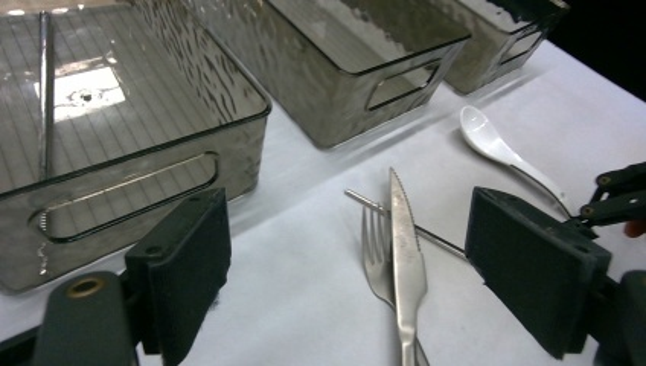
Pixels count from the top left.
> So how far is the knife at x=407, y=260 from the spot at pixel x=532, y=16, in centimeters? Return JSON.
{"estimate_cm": 37.3}
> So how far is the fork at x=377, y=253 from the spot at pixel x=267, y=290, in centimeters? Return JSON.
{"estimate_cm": 7.6}
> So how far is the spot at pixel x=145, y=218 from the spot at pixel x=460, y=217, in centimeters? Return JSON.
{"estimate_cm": 22.3}
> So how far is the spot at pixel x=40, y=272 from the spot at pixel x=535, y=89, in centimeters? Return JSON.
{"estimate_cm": 49.8}
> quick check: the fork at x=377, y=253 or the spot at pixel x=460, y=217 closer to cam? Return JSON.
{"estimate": "fork at x=377, y=253"}
